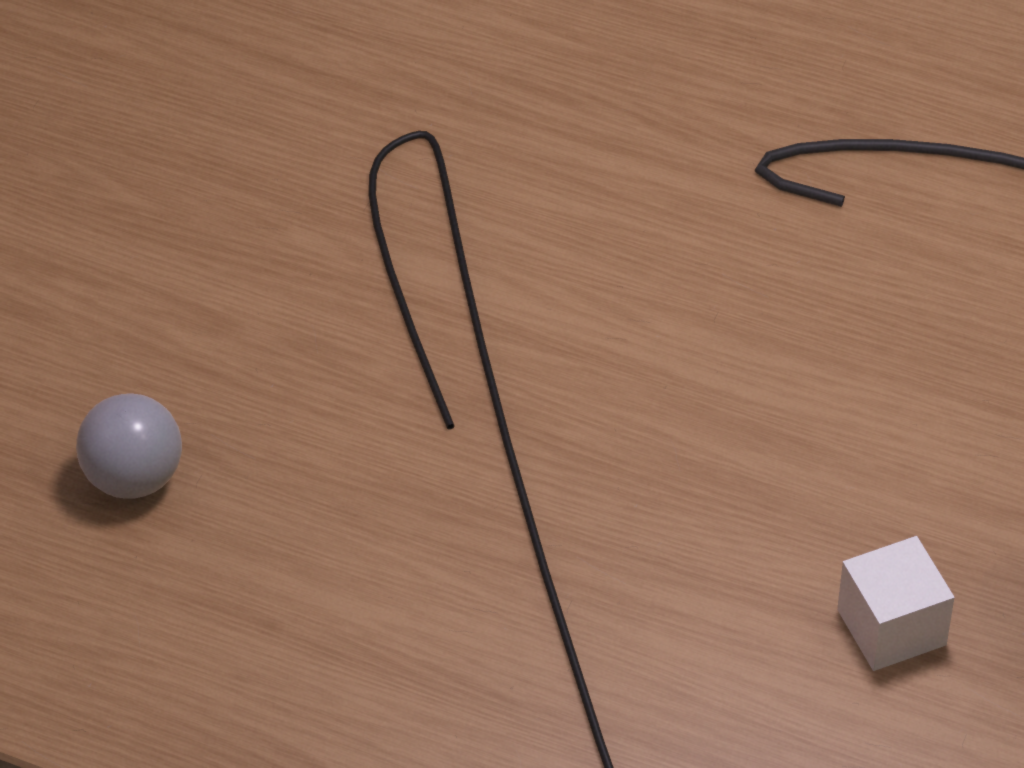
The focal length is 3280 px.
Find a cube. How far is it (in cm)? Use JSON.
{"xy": [895, 603], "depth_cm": 125.6}
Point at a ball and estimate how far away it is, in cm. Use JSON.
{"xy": [129, 446], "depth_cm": 130.1}
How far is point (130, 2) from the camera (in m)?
1.515
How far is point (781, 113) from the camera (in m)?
1.467
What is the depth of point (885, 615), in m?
1.253
